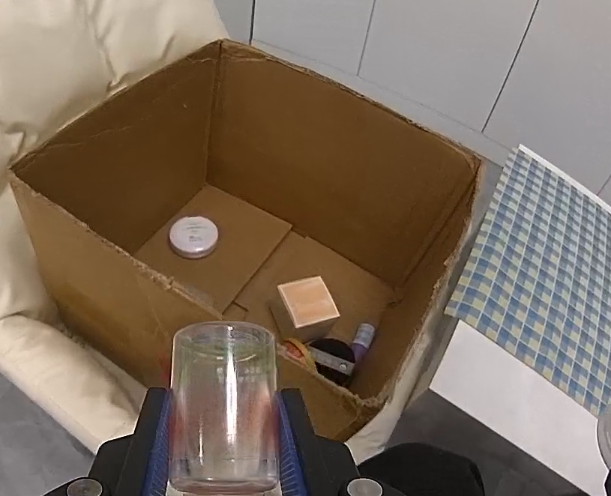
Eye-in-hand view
Is point (238, 267) more remote from the camera than point (297, 318)?
=> yes
Is point (472, 292) more remote from the camera than point (600, 153)?
=> no
Is point (515, 100) more remote from the camera than point (380, 313)?
=> yes
What is the distance between the camera and point (44, 449) (centimetres)? Answer in a sentence.
=> The depth is 70.5 cm.
how far is point (297, 318) from point (238, 267) in real life
Report lengths in centimetres. Answer in a sentence.
=> They're about 11.4 cm apart.
